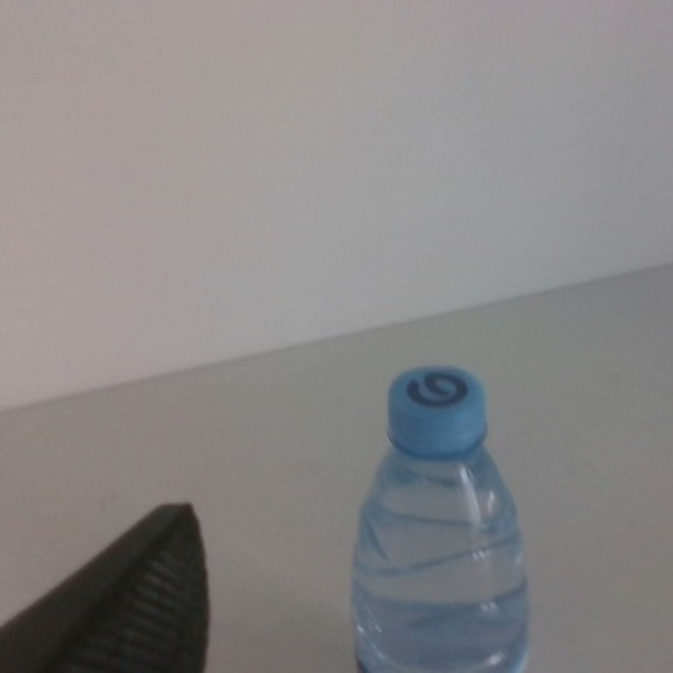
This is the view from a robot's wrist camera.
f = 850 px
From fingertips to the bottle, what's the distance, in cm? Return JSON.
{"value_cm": 17.3}

